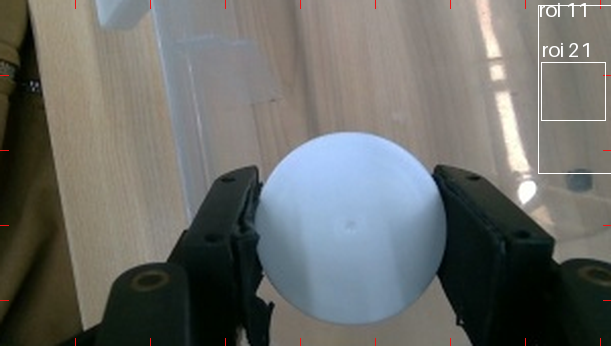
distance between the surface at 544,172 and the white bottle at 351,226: 16.9 centimeters.
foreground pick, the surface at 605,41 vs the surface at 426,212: The surface at 426,212.
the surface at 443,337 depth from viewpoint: 21.1 centimeters.
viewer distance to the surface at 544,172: 20.9 centimeters.
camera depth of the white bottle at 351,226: 7.8 centimeters.
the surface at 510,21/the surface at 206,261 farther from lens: The surface at 510,21.
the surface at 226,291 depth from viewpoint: 6.9 centimeters.
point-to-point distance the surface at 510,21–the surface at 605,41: 4.6 centimeters.
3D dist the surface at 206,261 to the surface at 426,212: 3.9 centimeters.
